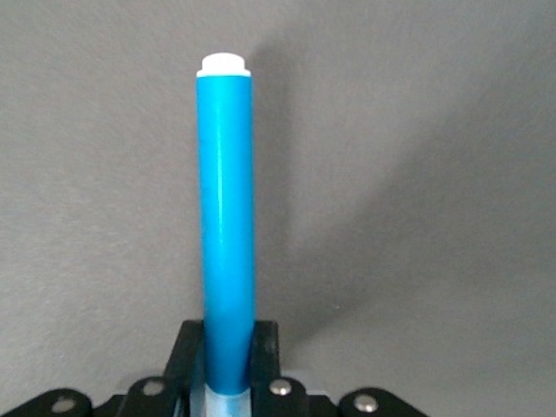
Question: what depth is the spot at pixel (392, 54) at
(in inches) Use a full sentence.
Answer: The z-distance from the camera to the spot at pixel (392, 54) is 6.5 in.

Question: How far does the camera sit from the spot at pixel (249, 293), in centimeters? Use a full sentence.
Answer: Seen from the camera, the spot at pixel (249, 293) lies at a depth of 15.0 cm.

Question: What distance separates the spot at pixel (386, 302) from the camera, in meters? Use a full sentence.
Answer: The range from the camera to the spot at pixel (386, 302) is 0.179 m.

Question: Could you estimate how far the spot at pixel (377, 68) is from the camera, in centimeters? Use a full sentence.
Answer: From the lens, the spot at pixel (377, 68) is about 16.7 cm away.

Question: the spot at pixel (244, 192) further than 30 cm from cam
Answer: No

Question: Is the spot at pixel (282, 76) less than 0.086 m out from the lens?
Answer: No

